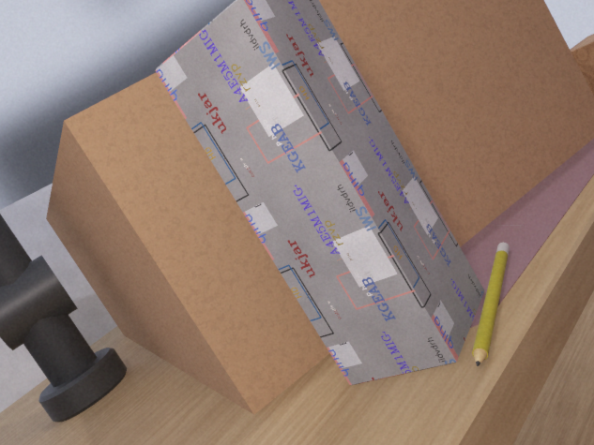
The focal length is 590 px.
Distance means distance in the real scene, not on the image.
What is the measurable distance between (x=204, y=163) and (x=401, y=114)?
159mm

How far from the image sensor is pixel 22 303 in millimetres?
618

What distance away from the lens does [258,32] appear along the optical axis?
27.9cm

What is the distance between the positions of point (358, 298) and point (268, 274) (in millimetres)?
93

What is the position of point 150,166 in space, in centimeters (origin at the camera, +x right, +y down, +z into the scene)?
(-9.2, -3.6, 36.7)

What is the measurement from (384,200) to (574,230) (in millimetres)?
145

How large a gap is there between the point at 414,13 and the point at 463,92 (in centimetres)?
7.2

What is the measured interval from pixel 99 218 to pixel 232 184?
0.565ft

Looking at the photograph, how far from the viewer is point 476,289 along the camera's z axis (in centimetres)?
35.6

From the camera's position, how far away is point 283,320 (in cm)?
39.5

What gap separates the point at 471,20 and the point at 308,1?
0.213m

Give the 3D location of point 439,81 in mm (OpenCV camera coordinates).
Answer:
(110, -109, 467)

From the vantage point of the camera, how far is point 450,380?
0.295m

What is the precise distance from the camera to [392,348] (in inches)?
12.61

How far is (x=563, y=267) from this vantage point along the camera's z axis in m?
0.345

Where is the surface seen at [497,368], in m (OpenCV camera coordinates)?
(0.094, 0.069, 0.284)

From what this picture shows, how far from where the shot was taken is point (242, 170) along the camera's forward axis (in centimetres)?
31.6

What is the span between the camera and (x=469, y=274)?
35.7 centimetres
